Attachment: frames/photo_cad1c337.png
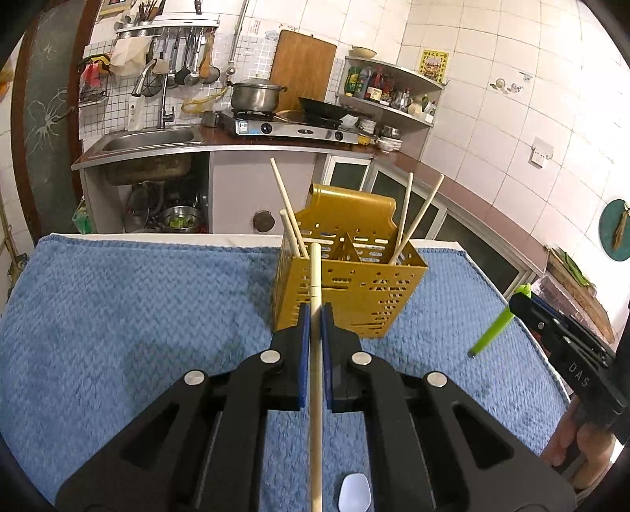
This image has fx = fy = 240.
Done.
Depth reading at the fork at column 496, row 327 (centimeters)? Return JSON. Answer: {"result_cm": 16.3}
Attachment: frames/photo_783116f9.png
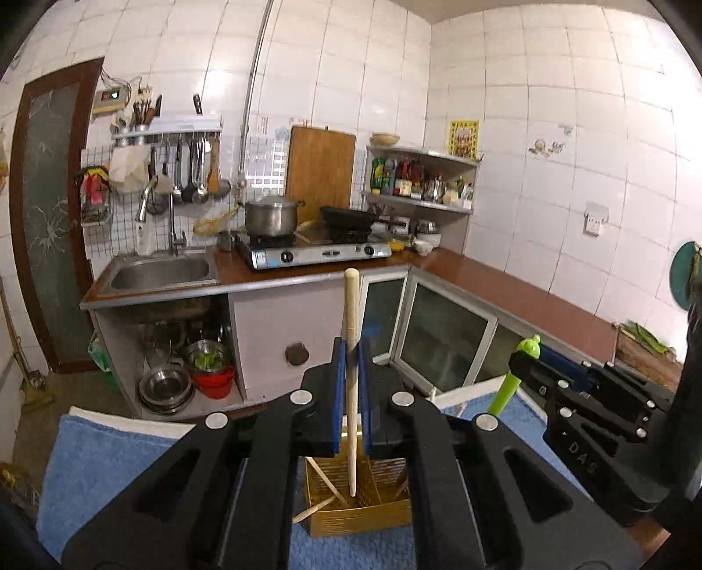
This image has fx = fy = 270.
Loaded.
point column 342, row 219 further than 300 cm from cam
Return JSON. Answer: {"result": false}
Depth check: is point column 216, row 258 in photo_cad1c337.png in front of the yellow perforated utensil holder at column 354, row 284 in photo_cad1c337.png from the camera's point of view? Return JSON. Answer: {"result": false}
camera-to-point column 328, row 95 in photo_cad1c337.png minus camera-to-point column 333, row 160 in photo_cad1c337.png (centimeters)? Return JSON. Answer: {"result_cm": 30.4}
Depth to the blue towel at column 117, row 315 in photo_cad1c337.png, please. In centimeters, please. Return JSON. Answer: {"result_cm": 22.9}
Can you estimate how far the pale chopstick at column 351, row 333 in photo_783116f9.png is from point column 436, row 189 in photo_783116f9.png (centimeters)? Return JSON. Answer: {"result_cm": 163.0}
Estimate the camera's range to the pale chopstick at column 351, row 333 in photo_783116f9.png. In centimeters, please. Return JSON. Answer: {"result_cm": 11.6}
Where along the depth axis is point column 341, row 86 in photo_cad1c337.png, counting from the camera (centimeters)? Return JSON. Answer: {"result_cm": 150.2}
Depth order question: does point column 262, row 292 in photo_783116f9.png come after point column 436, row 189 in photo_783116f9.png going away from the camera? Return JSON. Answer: {"result": false}
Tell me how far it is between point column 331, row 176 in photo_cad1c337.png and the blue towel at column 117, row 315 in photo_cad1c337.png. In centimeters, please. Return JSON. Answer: {"result_cm": 120.1}
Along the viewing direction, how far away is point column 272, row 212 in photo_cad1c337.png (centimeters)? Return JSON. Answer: {"result_cm": 129.7}
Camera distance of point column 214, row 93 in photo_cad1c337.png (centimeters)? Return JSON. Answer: {"result_cm": 111.2}
